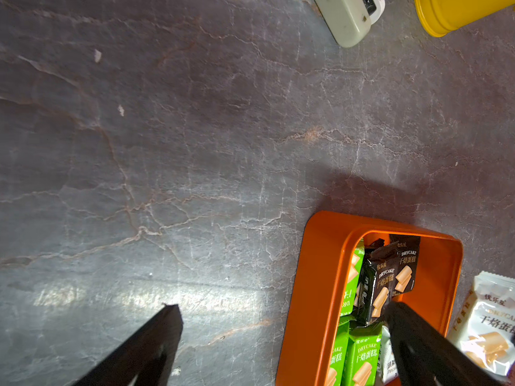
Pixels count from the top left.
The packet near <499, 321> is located 20.5 cm from the end effector's fingertips.
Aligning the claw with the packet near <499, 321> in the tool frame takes 18.0 cm to the right and 8.4 cm down.
